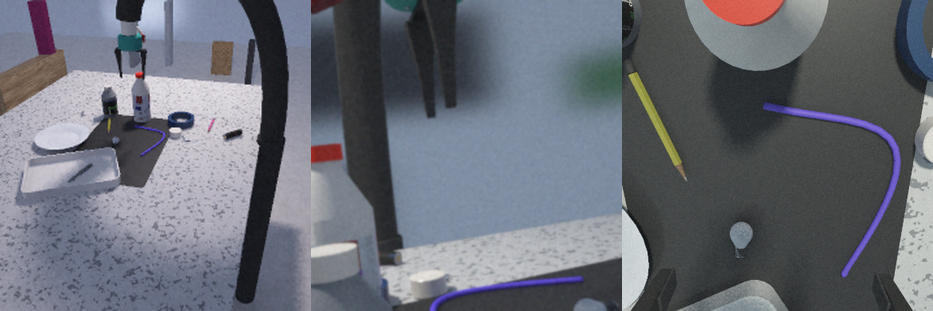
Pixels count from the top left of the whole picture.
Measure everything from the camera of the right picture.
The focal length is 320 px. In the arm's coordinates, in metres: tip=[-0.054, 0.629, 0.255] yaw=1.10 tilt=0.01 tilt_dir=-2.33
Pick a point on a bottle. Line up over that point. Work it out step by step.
Bottle: at (753, 9)
Where the gripper would land: (780, 136)
Error right in the picture: about -0.009 m
Error up in the picture: about 0.090 m
Picture right, in the arm's axes = (cos(yaw), sin(yaw)) = (cos(1.10), sin(1.10)) = (0.454, 0.891)
Picture up, in the arm's axes = (-sin(yaw), cos(yaw)) = (-0.891, 0.454)
Move = error right * picture right + error up * picture up = -0.009 * (0.454, 0.891) + 0.090 * (-0.891, 0.454) = (-0.084, 0.033) m
Target = tip + move = (-0.054, 0.629) + (-0.084, 0.033) = (-0.138, 0.662) m
Length of the move = sqrt((-0.084)^2 + 0.033^2) = 0.090 m
Lined up to begin with (within 0.02 m)? 0.090 >= 0.02, so no
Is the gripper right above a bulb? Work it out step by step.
Bulb: at (741, 238)
Where the gripper would land: (780, 136)
Error right in the picture: about -0.036 m
Error up in the picture: about -0.098 m
Picture right, in the arm's axes = (cos(yaw), sin(yaw)) = (cos(1.10), sin(1.10)) = (0.454, 0.891)
Picture up, in the arm's axes = (-sin(yaw), cos(yaw)) = (-0.891, 0.454)
Move = error right * picture right + error up * picture up = -0.036 * (0.454, 0.891) + (-0.098) * (-0.891, 0.454) = (0.071, -0.077) m
Target = tip + move = (-0.054, 0.629) + (0.071, -0.077) = (0.017, 0.552) m
Length of the move = sqrt(0.071^2 + (-0.077)^2) = 0.105 m
Lined up (within 0.02 m)? 0.105 >= 0.02, so no
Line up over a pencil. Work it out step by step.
Pencil: at (653, 115)
Where the gripper would land: (780, 136)
Error right in the picture: about -0.114 m
Error up in the picture: about 0.018 m
Picture right, in the arm's axes = (cos(yaw), sin(yaw)) = (cos(1.10), sin(1.10)) = (0.454, 0.891)
Picture up, in the arm's axes = (-sin(yaw), cos(yaw)) = (-0.891, 0.454)
Move = error right * picture right + error up * picture up = -0.114 * (0.454, 0.891) + 0.018 * (-0.891, 0.454) = (-0.068, -0.093) m
Target = tip + move = (-0.054, 0.629) + (-0.068, -0.093) = (-0.122, 0.536) m
Length of the move = sqrt((-0.068)^2 + (-0.093)^2) = 0.115 m
Lined up to begin with (within 0.02 m)? 0.115 >= 0.02, so no
